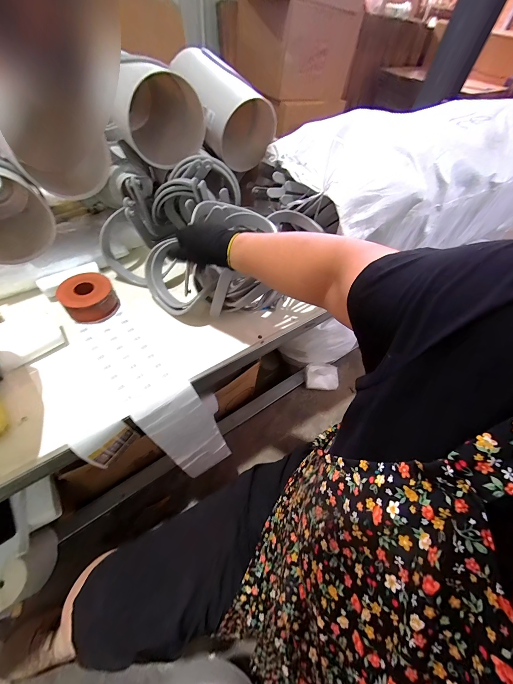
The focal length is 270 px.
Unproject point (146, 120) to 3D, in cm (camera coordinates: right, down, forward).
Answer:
(-28.4, -56.9, 69.5)

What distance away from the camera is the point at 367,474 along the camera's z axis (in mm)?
200

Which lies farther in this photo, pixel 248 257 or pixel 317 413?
pixel 317 413

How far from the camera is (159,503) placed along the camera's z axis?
0.782 meters

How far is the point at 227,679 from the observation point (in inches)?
13.51

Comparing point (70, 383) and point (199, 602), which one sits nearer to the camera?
point (199, 602)

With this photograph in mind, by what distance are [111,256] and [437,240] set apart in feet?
2.482

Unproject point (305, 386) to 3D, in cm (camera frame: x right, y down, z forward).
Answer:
(18.5, 16.9, 102.5)

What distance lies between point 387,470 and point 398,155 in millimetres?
667

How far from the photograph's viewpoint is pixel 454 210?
1.965 feet

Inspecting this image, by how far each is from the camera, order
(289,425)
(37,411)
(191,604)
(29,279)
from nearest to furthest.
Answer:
1. (191,604)
2. (37,411)
3. (29,279)
4. (289,425)

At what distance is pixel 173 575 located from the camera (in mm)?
353

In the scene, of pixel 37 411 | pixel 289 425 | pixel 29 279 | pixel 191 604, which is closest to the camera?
pixel 191 604

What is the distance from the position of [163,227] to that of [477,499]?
0.725 meters

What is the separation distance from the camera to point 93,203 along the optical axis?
69.5cm

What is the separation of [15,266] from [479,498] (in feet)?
2.473

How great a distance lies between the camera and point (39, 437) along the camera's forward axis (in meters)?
0.412

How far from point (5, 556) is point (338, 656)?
26.69 inches

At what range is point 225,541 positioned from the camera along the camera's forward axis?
371mm

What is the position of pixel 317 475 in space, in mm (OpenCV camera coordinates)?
(60, 131, 265)

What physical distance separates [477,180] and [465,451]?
2.277 feet

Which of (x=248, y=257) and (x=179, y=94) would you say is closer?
(x=248, y=257)

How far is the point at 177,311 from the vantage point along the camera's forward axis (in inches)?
22.23
